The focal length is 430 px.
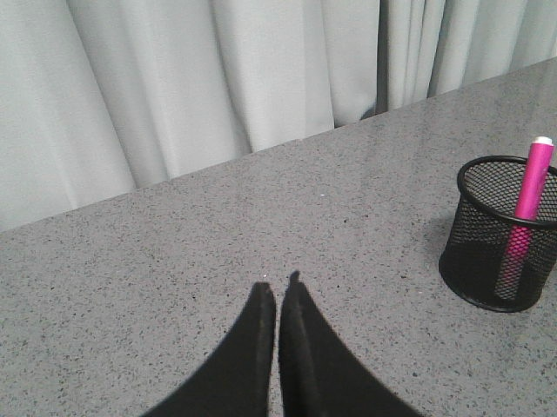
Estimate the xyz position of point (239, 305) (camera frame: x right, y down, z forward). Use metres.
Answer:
(-0.033, 0.097, 0.365)

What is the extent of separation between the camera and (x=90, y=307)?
36.9cm

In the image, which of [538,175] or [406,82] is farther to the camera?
[406,82]

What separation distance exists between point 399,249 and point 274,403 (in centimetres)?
18.7

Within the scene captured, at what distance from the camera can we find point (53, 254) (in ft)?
1.390

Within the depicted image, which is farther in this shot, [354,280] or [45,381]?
[354,280]

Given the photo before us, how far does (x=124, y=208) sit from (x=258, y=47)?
239mm

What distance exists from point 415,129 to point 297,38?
0.215 meters

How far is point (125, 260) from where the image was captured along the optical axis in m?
0.414

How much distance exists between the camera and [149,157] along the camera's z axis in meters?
0.524

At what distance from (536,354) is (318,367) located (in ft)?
1.036

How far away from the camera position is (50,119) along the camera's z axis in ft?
1.354

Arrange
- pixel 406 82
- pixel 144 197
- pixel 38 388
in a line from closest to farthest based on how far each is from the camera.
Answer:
pixel 38 388
pixel 144 197
pixel 406 82

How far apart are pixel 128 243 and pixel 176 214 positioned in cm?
6.0

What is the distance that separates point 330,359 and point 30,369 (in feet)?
1.088

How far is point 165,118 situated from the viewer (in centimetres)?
48.5

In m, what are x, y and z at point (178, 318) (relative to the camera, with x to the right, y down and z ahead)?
(-0.083, 0.105, 0.357)

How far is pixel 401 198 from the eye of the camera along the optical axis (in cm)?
47.6

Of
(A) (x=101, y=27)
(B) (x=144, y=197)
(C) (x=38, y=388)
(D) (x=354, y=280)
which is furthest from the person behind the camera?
(B) (x=144, y=197)

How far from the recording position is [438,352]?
1.054 ft

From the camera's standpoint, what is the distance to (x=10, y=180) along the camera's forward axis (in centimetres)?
45.7

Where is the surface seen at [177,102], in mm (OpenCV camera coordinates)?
(-115, -99, 483)

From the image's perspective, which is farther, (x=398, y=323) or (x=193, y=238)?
(x=193, y=238)
